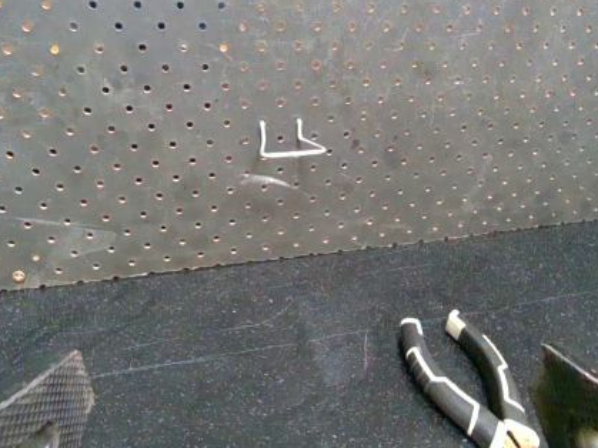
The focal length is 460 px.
Is the claim 'the pliers at pixel (501, 433) is not on the right side of the photo' correct?
Answer:
no
From the middle of the image, which direction, left or right, should a sideways sweep go so that it meets the pliers at pixel (501, 433) on its way to the border?
Answer:
right
